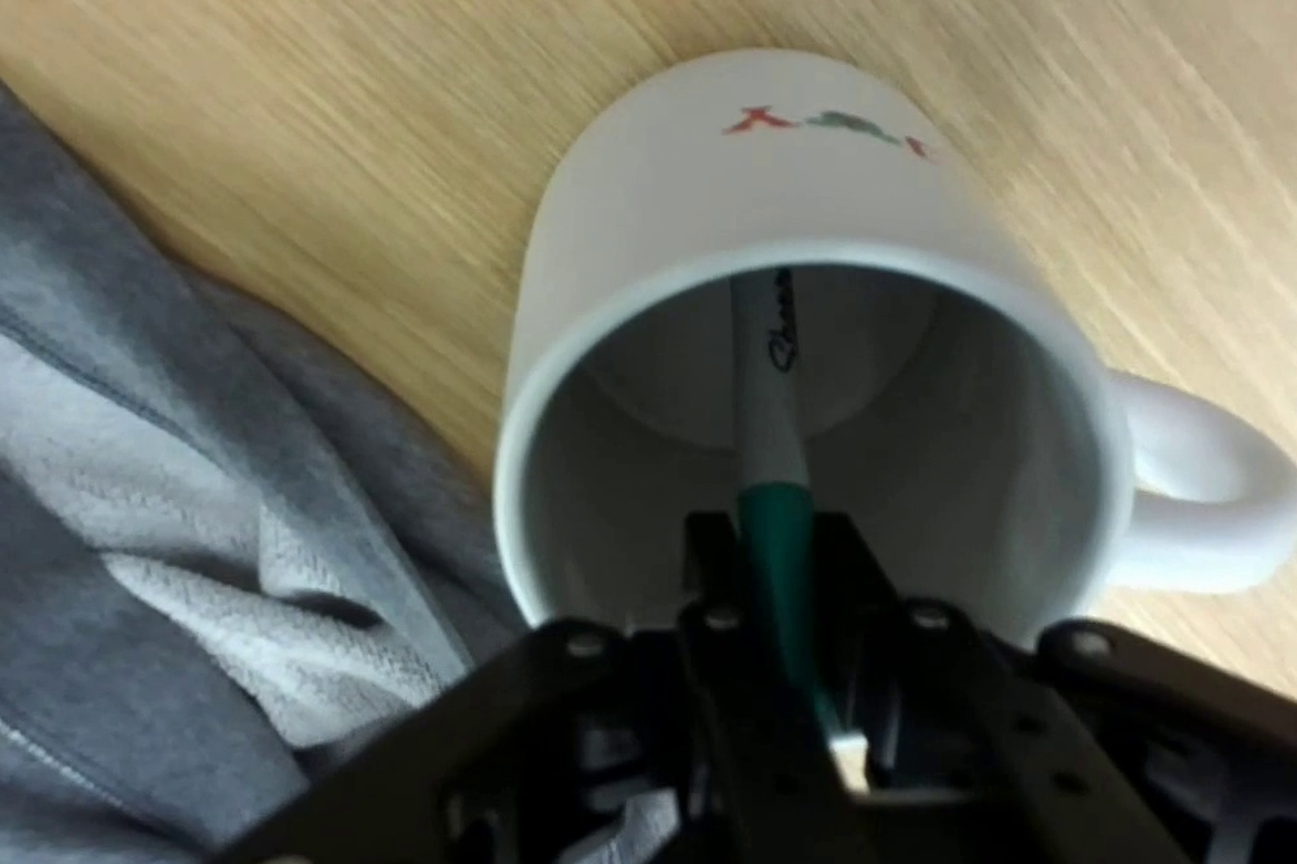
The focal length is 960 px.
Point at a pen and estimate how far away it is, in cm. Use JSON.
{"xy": [767, 393], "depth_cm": 17.2}
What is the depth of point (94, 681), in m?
0.243
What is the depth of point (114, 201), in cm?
21.3
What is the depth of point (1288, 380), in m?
0.229
